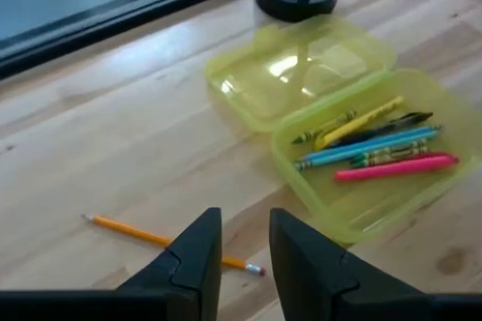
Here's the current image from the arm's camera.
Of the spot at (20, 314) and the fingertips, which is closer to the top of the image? The fingertips are closer to the top edge than the spot at (20, 314).
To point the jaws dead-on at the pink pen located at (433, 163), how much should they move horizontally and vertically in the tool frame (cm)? To center the pink pen located at (433, 163) on the tool axis, the gripper moves 22.5 cm right and 6.4 cm down.
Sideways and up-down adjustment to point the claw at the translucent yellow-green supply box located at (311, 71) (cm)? Before approaching the translucent yellow-green supply box located at (311, 71), the arm must first move 11.3 cm right and 2.3 cm up.
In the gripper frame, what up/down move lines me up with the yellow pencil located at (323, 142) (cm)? For the arm to point straight at the yellow pencil located at (323, 142), its up/down shift in the end effector's frame is 4.7 cm down.
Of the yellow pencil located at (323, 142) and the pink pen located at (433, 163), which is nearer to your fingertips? The hand is nearer to either the yellow pencil located at (323, 142) or the pink pen located at (433, 163), and that one is the yellow pencil.
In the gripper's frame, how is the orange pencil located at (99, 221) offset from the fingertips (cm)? Measured from the fingertips in the tool frame, the orange pencil located at (99, 221) lies 13.1 cm left, 11.0 cm down and 20.2 cm forward.
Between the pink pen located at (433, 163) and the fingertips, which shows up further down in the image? In the image, the fingertips appear further down.
